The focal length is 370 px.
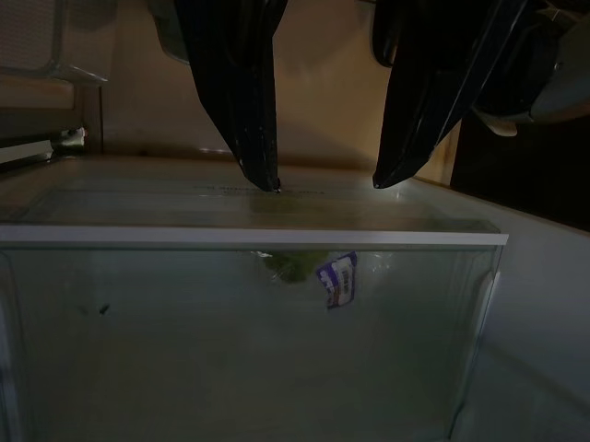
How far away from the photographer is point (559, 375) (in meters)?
0.319

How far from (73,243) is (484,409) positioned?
43.9cm

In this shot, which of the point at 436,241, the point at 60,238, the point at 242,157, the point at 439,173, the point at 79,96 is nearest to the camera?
the point at 242,157

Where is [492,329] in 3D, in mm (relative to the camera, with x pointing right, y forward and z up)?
(216, 391, -110)

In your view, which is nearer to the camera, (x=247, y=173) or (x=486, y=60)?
(x=486, y=60)

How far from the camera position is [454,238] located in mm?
365

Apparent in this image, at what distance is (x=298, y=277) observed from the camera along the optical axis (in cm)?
52.0

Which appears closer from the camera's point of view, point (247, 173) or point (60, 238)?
point (247, 173)

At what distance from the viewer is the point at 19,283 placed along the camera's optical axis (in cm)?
28.4

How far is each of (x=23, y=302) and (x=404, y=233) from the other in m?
0.333

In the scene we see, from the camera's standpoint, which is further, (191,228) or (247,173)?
(191,228)

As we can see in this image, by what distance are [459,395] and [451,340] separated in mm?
68

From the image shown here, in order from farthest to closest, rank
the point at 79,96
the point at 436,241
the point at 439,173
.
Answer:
the point at 439,173, the point at 79,96, the point at 436,241

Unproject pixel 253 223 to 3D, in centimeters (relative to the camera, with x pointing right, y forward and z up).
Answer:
(-3.6, 32.4, 0.4)

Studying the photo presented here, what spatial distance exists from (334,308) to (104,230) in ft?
0.953

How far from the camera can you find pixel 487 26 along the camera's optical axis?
0.061 meters

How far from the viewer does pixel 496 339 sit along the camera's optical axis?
387mm

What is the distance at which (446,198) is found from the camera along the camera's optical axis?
1.573 ft

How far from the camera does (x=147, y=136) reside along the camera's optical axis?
55.7 centimetres

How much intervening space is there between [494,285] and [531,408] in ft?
0.391

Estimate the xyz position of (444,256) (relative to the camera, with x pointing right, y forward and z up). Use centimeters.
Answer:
(16.3, 39.1, -3.1)

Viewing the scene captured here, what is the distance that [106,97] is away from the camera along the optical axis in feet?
1.726
